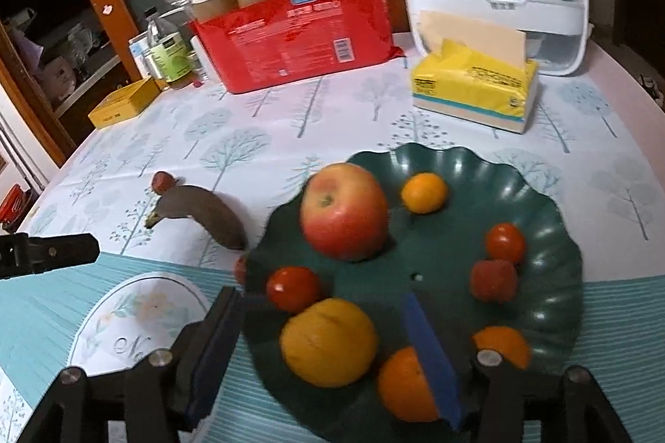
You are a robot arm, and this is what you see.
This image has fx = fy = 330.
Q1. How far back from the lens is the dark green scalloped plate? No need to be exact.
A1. 8 inches

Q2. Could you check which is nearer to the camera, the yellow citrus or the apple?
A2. The yellow citrus

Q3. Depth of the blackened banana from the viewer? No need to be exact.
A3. 11 inches

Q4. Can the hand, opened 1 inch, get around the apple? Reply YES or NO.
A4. NO

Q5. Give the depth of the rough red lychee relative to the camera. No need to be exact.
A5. 7 inches

